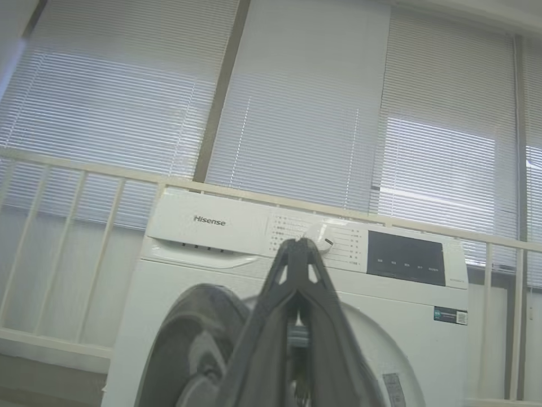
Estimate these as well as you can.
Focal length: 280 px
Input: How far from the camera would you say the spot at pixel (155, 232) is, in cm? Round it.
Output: Roughly 52 cm from the viewpoint.
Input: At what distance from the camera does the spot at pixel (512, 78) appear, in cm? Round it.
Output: It's 93 cm away.
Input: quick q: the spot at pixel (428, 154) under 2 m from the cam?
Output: yes
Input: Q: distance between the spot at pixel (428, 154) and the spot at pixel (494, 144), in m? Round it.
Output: About 0.27 m apart.
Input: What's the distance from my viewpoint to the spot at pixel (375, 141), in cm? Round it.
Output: Estimated at 90 cm.
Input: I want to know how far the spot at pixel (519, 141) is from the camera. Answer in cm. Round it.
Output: Around 89 cm.
